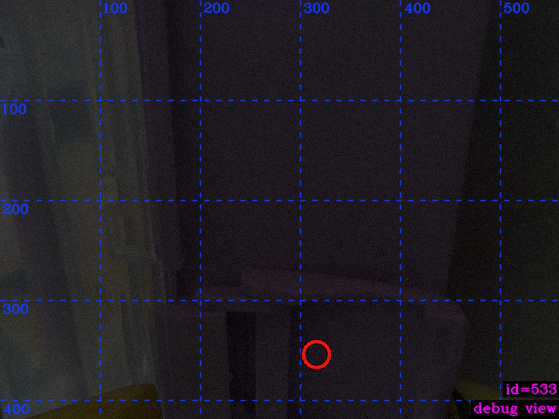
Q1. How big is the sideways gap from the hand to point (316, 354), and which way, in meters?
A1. 0.004 metres right

